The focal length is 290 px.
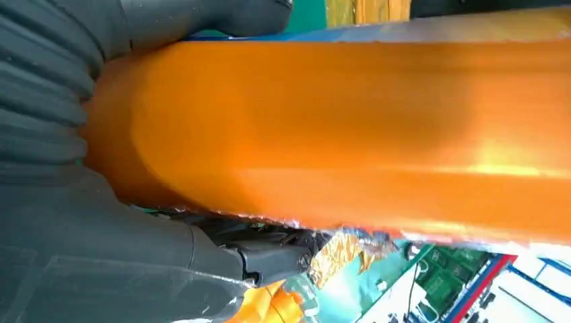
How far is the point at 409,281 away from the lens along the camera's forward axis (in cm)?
77.4

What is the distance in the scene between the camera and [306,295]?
0.388m

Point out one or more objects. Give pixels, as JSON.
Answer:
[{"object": "bottle", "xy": [350, 128]}]
